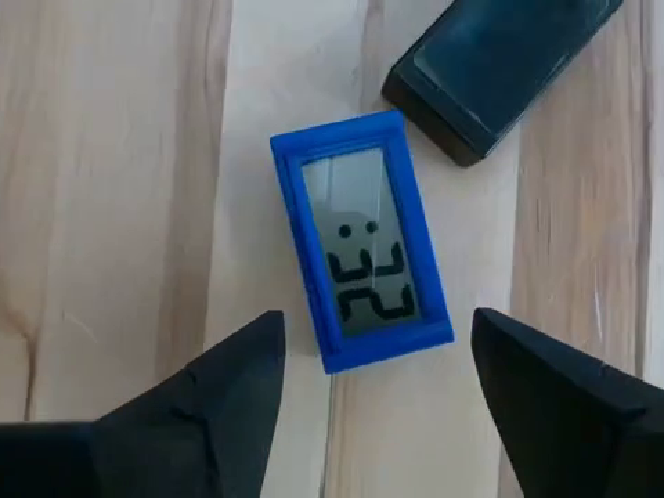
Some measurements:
> What is the distance between the camera and pixel x=625, y=223? Answer in a sentence.
It's about 135 mm away.
> distance from camera to pixel x=607, y=324? Tell me briefly.
134 mm, roughly.
> how far apart pixel x=515, y=181 and pixel x=625, y=223
Tell me briefly.
Approximately 38 mm.
> Checking: how far is pixel x=515, y=181 from my camera right now? Answer in a sentence.
The camera is 133 mm from pixel x=515, y=181.
> For this image, determine the depth of pixel x=317, y=393. Answer in a sentence.
Its depth is about 127 mm.
